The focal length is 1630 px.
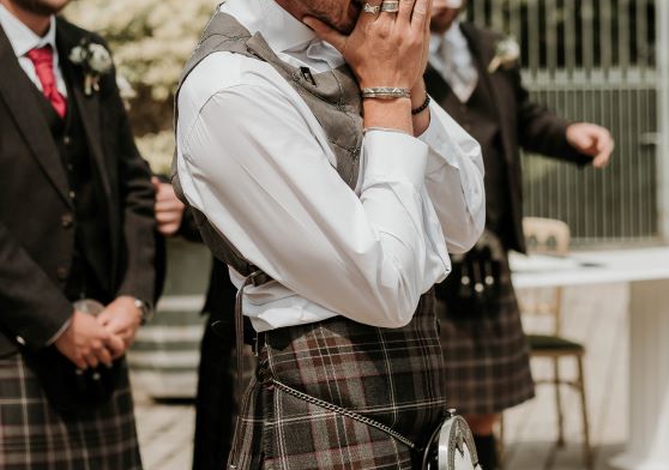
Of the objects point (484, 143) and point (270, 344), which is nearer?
point (270, 344)

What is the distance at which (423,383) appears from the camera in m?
2.44

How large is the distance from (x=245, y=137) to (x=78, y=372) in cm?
177

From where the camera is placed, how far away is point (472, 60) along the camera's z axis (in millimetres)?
5114

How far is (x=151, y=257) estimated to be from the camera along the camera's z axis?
4.16m

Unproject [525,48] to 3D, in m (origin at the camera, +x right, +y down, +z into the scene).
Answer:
(2.32, -2.26, 19.63)

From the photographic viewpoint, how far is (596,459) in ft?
23.3

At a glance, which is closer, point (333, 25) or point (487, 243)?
point (333, 25)

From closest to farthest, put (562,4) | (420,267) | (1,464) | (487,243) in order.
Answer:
(420,267) < (1,464) < (487,243) < (562,4)

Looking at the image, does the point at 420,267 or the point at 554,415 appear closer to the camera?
the point at 420,267

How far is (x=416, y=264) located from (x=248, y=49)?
40 centimetres

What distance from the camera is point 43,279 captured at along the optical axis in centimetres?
379

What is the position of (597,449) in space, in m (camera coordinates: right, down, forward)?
(1.17, 0.96, 7.25)

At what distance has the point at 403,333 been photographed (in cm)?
242

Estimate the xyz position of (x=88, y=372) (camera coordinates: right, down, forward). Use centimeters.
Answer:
(-58, 32, 391)

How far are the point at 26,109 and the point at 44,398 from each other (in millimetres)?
677

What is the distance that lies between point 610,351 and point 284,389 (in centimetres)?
771

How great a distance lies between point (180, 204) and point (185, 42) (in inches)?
153

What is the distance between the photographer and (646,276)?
20.9ft

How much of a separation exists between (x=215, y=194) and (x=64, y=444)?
1.69 meters

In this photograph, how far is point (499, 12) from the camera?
700 inches

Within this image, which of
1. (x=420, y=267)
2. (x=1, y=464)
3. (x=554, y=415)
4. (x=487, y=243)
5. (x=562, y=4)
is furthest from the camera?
(x=562, y=4)

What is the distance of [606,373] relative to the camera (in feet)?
30.0
